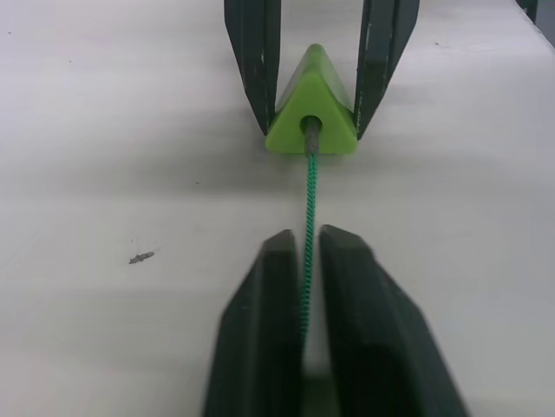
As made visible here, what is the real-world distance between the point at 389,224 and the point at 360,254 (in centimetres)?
3.2

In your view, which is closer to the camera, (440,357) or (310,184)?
(440,357)

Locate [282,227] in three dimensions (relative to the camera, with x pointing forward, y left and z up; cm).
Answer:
(10.4, -0.2, -0.6)

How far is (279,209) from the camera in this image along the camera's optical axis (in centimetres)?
10.9

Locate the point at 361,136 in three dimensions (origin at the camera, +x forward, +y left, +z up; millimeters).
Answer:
(117, -29, 24)

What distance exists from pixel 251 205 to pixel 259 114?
3.2cm

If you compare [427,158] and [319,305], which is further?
[427,158]

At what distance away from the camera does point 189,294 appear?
94 mm

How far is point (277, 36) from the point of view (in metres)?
0.107

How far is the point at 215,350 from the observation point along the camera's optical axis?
64 mm

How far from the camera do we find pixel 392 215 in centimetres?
10.5

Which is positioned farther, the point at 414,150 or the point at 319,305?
the point at 414,150

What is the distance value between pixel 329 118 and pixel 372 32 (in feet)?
0.089

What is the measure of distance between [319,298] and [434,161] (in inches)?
2.63

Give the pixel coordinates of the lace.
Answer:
(308,209)

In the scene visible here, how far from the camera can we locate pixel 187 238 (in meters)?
0.106

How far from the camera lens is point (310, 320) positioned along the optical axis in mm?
83

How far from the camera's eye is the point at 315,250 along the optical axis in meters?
0.094
